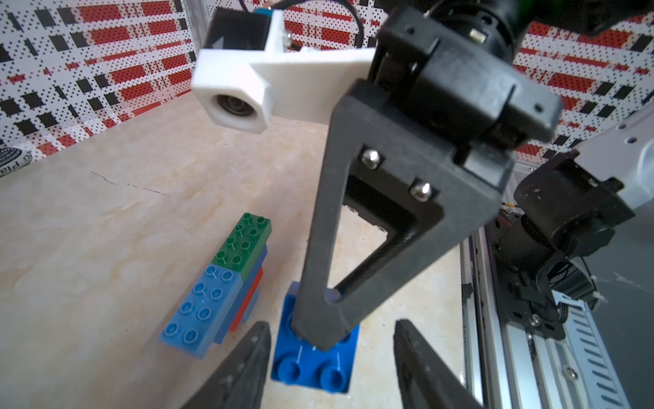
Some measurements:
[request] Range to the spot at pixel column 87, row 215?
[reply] Approximately 0.329 m.
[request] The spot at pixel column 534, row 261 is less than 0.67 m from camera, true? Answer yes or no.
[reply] Yes.
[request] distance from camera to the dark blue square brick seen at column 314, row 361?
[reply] Approximately 0.093 m.
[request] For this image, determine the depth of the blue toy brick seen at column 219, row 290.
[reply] Approximately 0.198 m.
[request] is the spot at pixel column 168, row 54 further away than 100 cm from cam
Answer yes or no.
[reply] No.
